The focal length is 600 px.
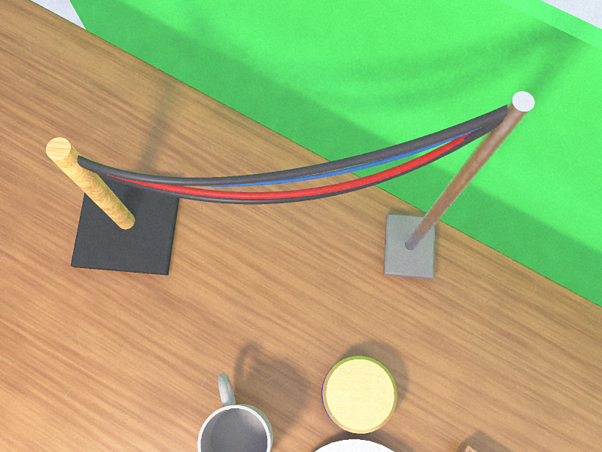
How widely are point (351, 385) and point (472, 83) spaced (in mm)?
369

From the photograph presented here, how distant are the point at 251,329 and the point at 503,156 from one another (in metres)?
0.392

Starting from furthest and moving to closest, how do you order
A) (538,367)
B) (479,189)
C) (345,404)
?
1. (479,189)
2. (538,367)
3. (345,404)

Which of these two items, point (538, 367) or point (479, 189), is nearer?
point (538, 367)

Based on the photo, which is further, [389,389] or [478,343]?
[478,343]

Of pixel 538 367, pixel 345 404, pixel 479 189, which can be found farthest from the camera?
pixel 479 189

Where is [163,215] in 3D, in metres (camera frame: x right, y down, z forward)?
(-0.172, -0.014, 0.748)

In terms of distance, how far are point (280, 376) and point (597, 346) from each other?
388 millimetres

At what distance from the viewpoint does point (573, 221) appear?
830mm

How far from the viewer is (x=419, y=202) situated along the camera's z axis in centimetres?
105.1

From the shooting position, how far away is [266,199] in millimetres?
615

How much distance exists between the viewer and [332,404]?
67.0cm

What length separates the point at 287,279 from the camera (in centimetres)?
74.3

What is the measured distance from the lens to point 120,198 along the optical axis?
753 millimetres

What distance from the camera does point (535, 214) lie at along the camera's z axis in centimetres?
86.8

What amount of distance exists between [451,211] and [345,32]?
16.34 inches

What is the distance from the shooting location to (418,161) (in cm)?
48.4

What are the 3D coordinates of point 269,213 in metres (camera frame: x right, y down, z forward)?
(-0.040, -0.016, 0.767)

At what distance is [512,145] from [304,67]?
305 millimetres

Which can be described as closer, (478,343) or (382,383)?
(382,383)

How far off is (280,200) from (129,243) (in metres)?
0.235

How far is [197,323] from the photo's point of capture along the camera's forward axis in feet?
2.384

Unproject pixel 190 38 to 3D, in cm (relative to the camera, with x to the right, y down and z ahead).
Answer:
(-17.7, -30.0, 95.7)
